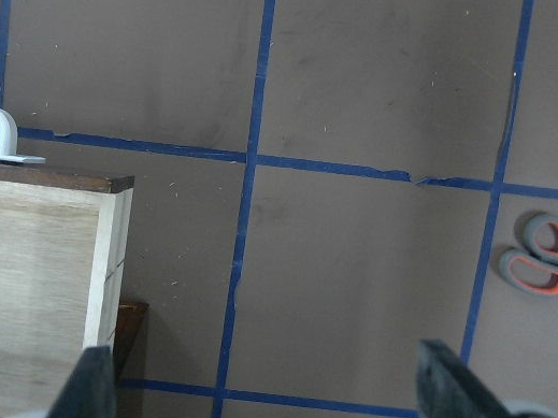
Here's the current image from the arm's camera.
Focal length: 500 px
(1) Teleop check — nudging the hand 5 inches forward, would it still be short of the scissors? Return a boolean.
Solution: true
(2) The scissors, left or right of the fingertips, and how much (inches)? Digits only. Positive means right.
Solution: 11.9
